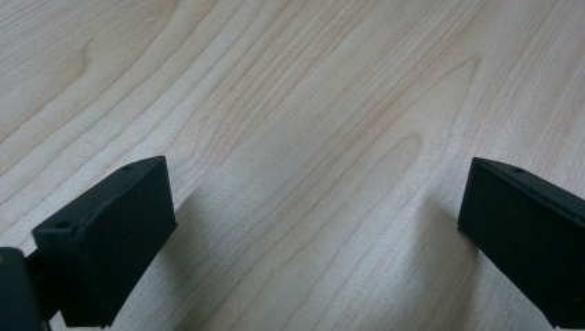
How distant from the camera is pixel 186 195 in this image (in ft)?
0.33

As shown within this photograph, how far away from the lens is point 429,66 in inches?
4.84

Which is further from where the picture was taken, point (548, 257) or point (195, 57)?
point (195, 57)

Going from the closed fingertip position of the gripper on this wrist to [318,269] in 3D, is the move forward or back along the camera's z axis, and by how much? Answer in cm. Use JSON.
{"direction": "back", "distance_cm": 2.3}

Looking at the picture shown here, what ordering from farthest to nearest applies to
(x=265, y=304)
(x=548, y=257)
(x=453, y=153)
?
(x=453, y=153), (x=265, y=304), (x=548, y=257)

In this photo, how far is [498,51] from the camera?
0.415 ft

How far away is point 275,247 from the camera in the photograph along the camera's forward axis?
3.66 inches

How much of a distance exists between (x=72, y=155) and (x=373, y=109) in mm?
111

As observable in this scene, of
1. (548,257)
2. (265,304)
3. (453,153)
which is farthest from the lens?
(453,153)

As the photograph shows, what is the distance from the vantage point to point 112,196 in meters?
0.06

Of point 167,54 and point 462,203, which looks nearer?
point 462,203

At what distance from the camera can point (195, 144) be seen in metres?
0.11

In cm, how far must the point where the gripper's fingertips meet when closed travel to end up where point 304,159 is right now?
1.4

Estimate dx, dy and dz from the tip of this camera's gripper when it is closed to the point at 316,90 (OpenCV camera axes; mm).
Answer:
(0, -37, 4)

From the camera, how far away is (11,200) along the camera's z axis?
0.10 m

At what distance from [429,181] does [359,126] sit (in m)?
0.03

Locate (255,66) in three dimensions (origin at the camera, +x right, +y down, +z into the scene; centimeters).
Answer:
(-1.5, -4.0, 12.2)

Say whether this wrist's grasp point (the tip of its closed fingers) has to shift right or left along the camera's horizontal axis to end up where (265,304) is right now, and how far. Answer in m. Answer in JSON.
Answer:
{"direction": "left", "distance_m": 0.017}

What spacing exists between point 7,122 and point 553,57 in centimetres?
21.9

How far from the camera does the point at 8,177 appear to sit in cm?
10.2

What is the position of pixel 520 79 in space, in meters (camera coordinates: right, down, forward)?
(0.093, -0.035, 0.121)

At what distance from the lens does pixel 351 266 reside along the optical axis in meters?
0.09

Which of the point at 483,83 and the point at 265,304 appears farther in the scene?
the point at 483,83

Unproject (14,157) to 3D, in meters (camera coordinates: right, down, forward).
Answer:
(-0.098, -0.003, 0.105)

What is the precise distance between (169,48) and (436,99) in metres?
0.11

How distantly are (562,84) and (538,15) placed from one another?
0.04 m

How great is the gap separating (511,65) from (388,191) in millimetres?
81
